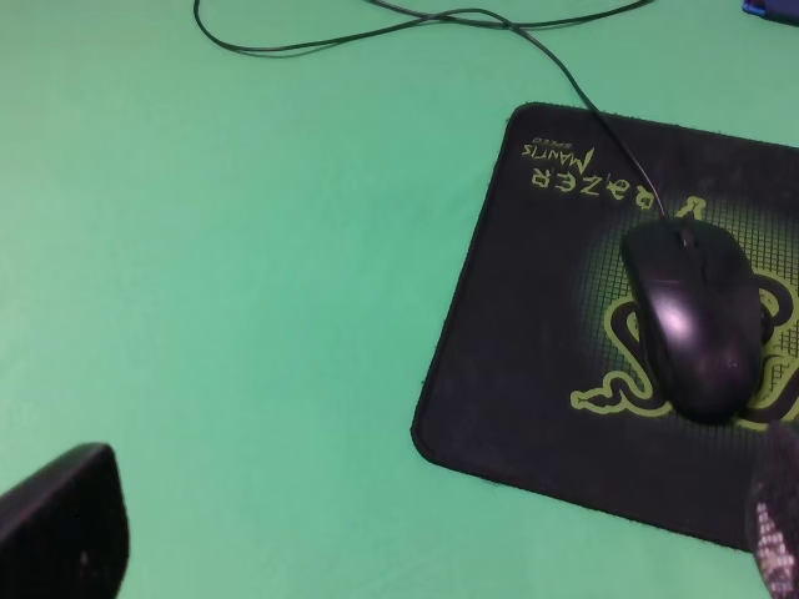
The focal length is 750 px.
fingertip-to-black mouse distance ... 10.7in.
